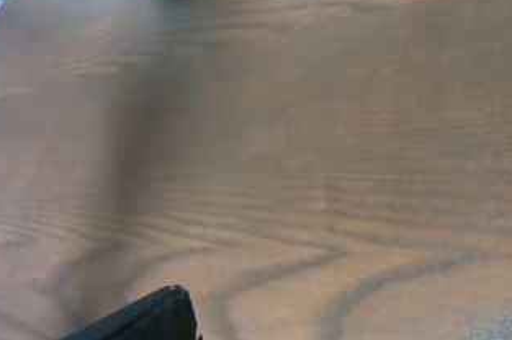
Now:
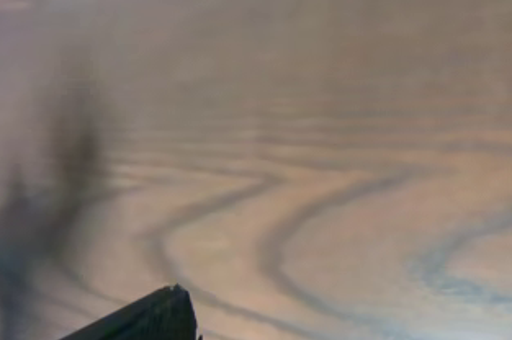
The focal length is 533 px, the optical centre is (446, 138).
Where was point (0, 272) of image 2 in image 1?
[71, 321]
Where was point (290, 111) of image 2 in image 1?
[356, 187]
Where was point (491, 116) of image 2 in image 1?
out of view
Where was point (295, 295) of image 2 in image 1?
out of view
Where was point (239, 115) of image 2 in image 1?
[307, 186]
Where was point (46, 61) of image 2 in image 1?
[128, 122]
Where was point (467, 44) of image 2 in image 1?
out of view
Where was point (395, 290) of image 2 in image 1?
out of view
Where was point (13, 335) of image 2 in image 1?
out of view
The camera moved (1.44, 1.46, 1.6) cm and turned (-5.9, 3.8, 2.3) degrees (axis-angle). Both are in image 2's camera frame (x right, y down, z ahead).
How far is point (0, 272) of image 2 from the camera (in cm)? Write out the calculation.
Match in image 1: (71, 321)
Lens distortion: too large to triangulate
Depth by eye ≈ 38.5 cm
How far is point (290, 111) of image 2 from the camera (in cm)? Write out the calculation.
Match in image 1: (356, 187)
Lens distortion: small
Corrected for the turn = (356, 187) rotated by (5.9, -3.8, -2.3) degrees = (321, 137)
Parallax in x = 321 - 290 = 31 px
Pixels from centre = 321 - 446 = -125 px
Depth = (focal length × move right - pixels from centre × move ahead) / parallax = (533 × 1.44 - (-125) × 1.6) / 31 = (767.52 - (-200)) / 31 = 967.52 / 31 = 31.2 cm
